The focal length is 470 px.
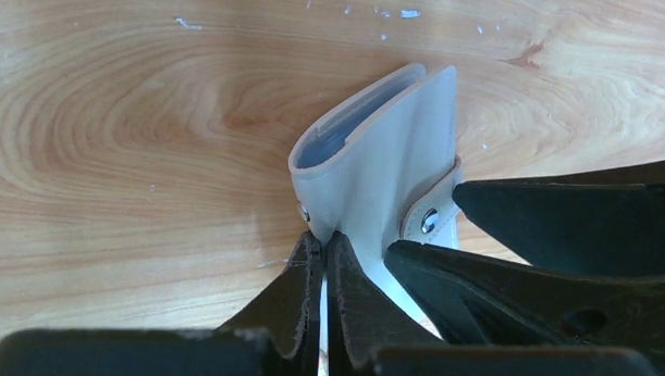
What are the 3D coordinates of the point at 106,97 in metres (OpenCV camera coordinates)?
(-0.060, -0.024, 0.123)

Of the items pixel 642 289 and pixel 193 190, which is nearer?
pixel 642 289

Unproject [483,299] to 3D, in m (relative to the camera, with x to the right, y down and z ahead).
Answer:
(0.039, 0.029, 0.121)

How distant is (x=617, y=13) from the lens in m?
0.24

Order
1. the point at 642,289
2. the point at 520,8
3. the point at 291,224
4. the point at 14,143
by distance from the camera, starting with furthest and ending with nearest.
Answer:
the point at 520,8, the point at 291,224, the point at 14,143, the point at 642,289

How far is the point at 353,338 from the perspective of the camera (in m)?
0.07

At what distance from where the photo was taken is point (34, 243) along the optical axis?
12.6 cm

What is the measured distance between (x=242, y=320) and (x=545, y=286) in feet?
0.23

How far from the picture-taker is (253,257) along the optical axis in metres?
0.17

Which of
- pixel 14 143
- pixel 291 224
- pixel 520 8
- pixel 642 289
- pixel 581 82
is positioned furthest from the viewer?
pixel 581 82

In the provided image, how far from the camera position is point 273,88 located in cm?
14.8

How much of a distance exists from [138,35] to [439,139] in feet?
0.34

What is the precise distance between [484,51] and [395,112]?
0.240 ft

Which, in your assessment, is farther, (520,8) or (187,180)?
(520,8)

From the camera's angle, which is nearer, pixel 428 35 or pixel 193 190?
pixel 193 190

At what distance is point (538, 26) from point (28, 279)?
21.4 cm

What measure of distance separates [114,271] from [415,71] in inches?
4.81

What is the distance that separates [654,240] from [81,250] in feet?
0.54

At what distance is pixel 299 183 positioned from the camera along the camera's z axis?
125mm

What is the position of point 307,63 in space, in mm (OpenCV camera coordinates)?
(-8, -40, 151)

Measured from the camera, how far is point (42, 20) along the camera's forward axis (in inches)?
4.29

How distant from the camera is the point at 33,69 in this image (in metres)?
0.11

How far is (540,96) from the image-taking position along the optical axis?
0.23 metres
